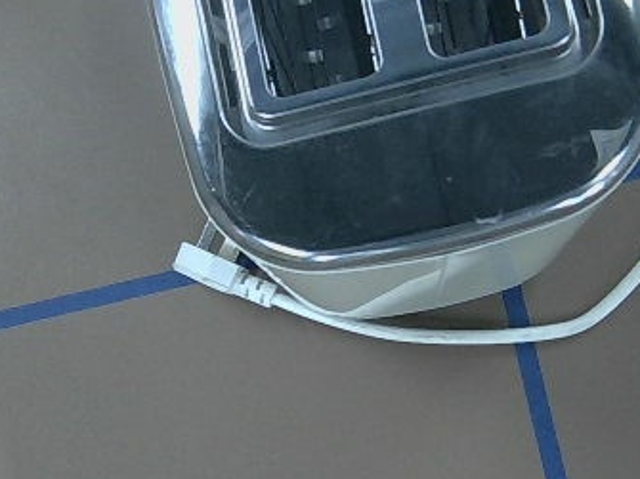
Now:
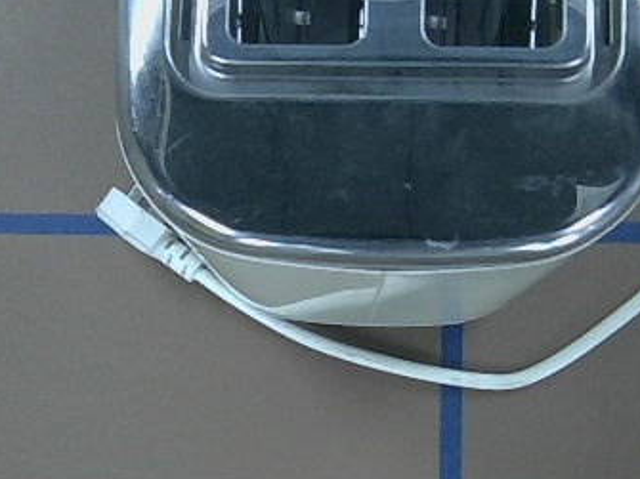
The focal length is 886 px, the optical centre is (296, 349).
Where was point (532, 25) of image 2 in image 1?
[518, 14]
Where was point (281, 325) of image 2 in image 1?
[358, 325]
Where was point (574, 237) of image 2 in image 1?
[601, 184]
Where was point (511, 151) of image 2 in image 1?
[528, 128]
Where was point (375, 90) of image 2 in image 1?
[402, 107]
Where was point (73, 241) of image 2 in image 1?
[159, 298]
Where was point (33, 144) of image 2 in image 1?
[102, 222]
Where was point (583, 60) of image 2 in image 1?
[570, 35]
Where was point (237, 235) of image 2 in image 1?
[315, 255]
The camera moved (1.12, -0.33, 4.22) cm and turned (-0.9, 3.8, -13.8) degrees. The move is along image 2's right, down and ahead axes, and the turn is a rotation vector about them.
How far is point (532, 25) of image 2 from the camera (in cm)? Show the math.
Same point in image 1: (518, 14)
Lens distortion: small
With the camera's turn undone = (518, 14) rotated by (0.9, -3.8, 13.8) degrees = (532, 59)
Shift in y = 59 - 25 = 34 px
Pixels from centre = 59 - 349 = -290 px
Depth = (focal length * move down - pixels from centre * move ahead) / shift = (886 * (-0.33) - (-290) * 4.22) / 34 = (-292.38 - (-1223.8)) / 34 = 931.42 / 34 = 27.4 cm
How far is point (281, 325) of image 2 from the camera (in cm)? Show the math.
Same point in image 1: (358, 325)
Lens distortion: small
With the camera's turn undone = (358, 325) rotated by (0.9, -3.8, 13.8) degrees = (305, 320)
Shift in x = 305 - 281 = 24 px
Pixels from centre = 305 - 296 = 9 px
Depth = (focal length * move right - pixels from centre * move ahead) / shift = (886 * 1.12 - 9 * 4.22) / 24 = (992.32 - 37.98) / 24 = 954.34 / 24 = 39.8 cm
